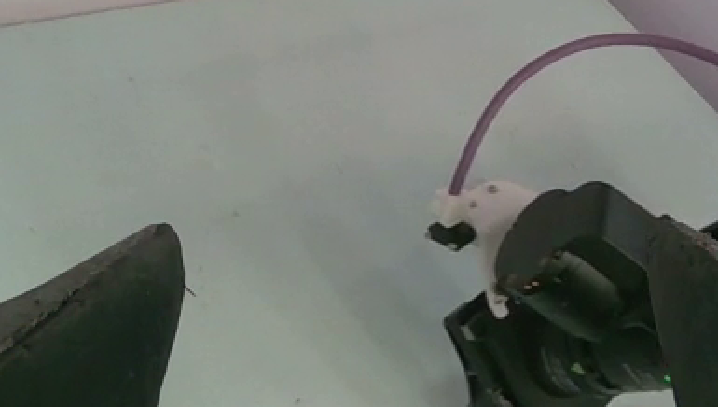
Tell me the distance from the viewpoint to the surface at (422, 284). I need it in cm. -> Roughly 65.3 centimetres.
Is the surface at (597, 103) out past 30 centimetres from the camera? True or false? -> True.
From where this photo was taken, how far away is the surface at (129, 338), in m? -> Roughly 0.127 metres.
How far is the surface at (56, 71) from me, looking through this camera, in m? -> Roughly 0.687 metres.
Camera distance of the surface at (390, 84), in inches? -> Roughly 30.9 inches.
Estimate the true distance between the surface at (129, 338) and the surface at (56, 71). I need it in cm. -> Roughly 61.5 centimetres.
